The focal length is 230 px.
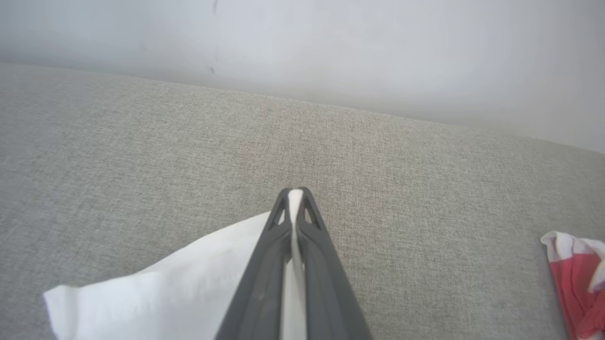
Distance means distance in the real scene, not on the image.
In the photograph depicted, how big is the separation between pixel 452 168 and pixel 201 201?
140 mm

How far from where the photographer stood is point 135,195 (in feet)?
0.390

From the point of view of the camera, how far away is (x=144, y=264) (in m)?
0.104

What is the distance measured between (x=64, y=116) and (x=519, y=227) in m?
0.278

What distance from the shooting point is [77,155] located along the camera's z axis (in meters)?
0.130

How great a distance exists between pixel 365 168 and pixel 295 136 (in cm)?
4.6

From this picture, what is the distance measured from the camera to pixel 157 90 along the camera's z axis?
0.522 feet

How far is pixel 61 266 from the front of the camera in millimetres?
102

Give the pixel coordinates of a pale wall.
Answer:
(331, 46)

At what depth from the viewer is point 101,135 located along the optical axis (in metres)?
0.137

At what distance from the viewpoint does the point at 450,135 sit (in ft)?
0.480

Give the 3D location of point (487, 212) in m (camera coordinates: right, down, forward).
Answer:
(0.097, 0.013, 0.121)

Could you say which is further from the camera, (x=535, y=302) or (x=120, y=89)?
(x=120, y=89)

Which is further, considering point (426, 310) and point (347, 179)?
point (347, 179)

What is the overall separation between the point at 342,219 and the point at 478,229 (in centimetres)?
7.0

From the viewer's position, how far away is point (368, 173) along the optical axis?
0.424 feet

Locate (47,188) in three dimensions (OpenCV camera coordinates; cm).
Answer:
(-13.8, 0.0, 11.9)

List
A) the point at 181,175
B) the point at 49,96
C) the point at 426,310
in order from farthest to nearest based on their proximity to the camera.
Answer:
1. the point at 49,96
2. the point at 181,175
3. the point at 426,310
